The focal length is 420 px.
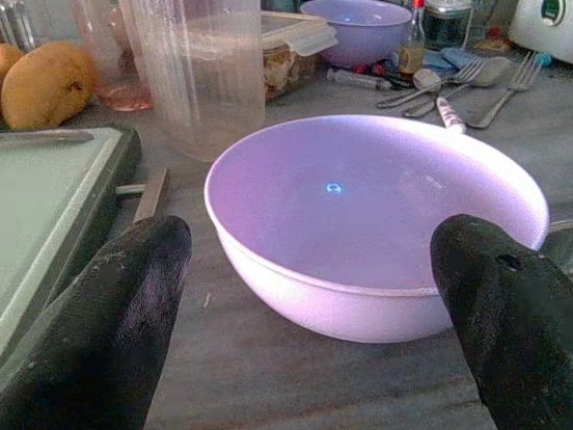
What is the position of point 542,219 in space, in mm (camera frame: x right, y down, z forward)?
(97, 2, 159)

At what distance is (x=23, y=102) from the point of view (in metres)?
0.345

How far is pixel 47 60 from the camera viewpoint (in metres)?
0.376

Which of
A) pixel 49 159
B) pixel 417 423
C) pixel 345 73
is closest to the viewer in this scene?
pixel 417 423

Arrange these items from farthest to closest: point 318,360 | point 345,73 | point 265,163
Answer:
1. point 345,73
2. point 265,163
3. point 318,360

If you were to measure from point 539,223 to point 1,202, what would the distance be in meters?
0.286

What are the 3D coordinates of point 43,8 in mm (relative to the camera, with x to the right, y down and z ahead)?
(-285, -241, 487)

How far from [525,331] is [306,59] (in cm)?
40.7

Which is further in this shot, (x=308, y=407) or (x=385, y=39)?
(x=385, y=39)

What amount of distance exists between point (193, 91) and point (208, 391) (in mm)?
204

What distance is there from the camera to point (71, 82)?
386 millimetres

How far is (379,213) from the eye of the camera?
0.232 metres

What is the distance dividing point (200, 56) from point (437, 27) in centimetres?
39.8

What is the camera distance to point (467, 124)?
14.80 inches

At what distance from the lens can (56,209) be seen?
9.66 inches

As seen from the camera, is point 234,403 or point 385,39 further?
point 385,39

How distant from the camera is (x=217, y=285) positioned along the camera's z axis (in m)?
0.216

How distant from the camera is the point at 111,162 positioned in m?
0.292

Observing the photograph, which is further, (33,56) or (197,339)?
(33,56)

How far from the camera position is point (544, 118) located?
0.389 metres

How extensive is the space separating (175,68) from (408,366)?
23.4 cm

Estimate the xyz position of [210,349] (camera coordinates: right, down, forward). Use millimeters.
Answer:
(-34, 59, 185)
